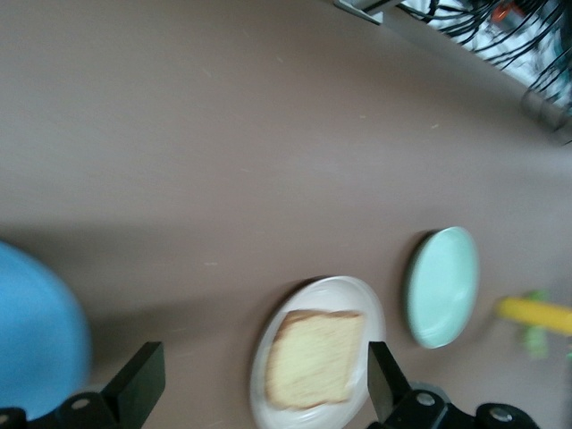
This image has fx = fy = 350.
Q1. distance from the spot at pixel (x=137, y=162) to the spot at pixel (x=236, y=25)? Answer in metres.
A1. 0.165 m or so.

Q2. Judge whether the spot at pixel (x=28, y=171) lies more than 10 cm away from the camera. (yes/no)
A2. Yes

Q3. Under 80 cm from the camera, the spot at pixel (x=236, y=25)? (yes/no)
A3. Yes

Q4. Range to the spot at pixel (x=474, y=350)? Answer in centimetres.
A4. Somewhere near 72.6 cm.

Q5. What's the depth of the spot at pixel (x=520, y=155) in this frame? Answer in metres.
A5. Maybe 0.807 m.

